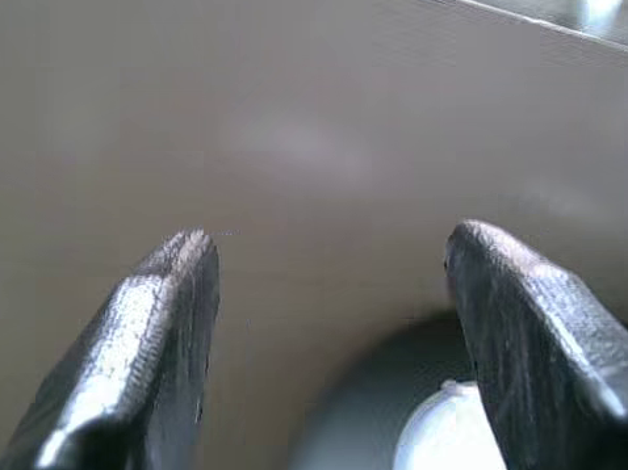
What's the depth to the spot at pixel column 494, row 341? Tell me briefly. Around 82mm.
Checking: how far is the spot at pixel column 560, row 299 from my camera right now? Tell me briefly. 72mm from the camera.
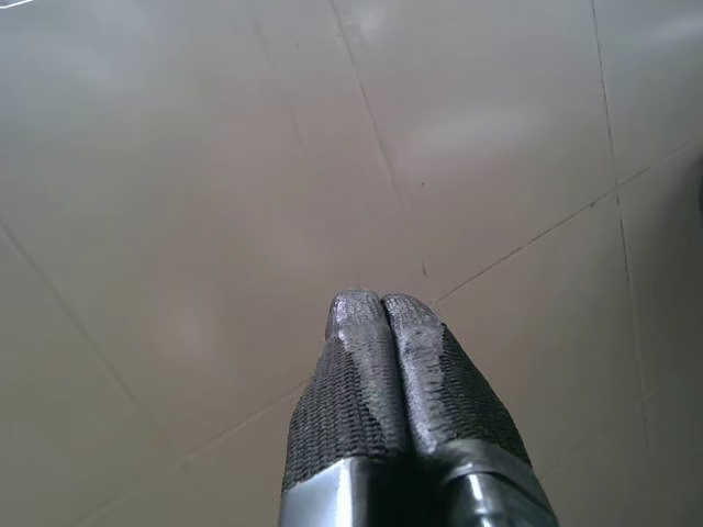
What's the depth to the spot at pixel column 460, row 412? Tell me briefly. Around 60mm.
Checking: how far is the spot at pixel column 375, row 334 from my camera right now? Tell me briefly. 71mm from the camera.
